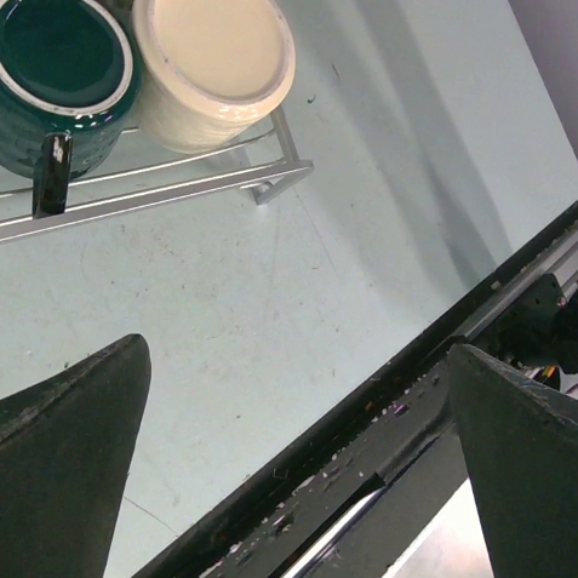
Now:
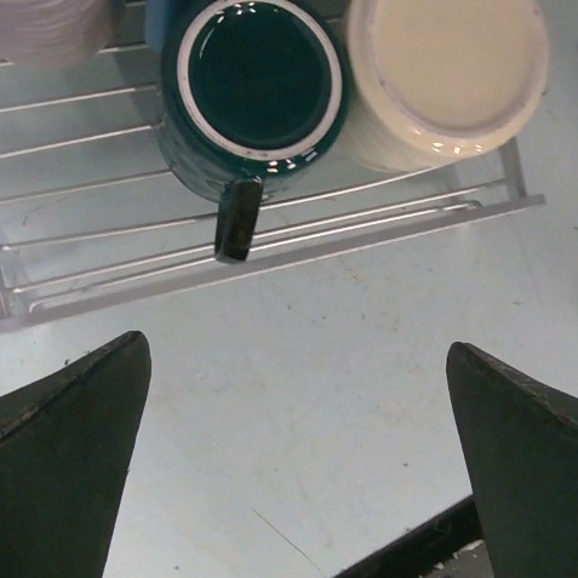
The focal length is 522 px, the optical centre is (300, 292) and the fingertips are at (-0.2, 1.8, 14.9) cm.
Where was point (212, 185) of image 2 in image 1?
[26, 151]
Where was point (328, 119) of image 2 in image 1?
[124, 84]
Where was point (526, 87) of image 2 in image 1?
[280, 70]
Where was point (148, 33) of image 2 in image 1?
out of view
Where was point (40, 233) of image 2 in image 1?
out of view
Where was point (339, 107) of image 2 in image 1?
[133, 76]
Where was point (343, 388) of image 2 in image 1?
[171, 352]
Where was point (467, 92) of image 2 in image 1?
[236, 70]
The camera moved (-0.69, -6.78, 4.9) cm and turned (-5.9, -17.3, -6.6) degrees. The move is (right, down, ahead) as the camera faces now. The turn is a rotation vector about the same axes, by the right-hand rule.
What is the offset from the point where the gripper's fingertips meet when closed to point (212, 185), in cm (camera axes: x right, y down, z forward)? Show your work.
In image 1: (26, 151)
Lens distortion: small
Corrected for the turn = (26, 151) rotated by (5.9, 17.3, 6.6) degrees = (217, 88)
Shift in y = 88 − 185 = -97 px
Pixels from centre = 88 − 292 = -204 px
Depth = (focal length × move down − pixels from centre × move ahead) ÷ shift = (522 × (-6.78) − (-204) × 4.9) ÷ (-97) = (-3539.16 − (-999.6)) ÷ (-97) = -2539.56 ÷ (-97) = 26.2 cm
Right of the camera = (x − centre x) × depth ÷ focal length = (212 − 300) × 26.2 ÷ 522 = -4.4 cm
Down from the camera = (y − centre y) × depth ÷ focal length = (185 − 292) × 26.2 ÷ 522 = -5.4 cm
From the fingertips = (right, down, depth) − fingertips = (-4.4, -5.4, 26.2) − (-0.2, 1.8, 14.9) = (-4.2, -7.2, 11.3) cm
Would closing now pinch that exact spot? no
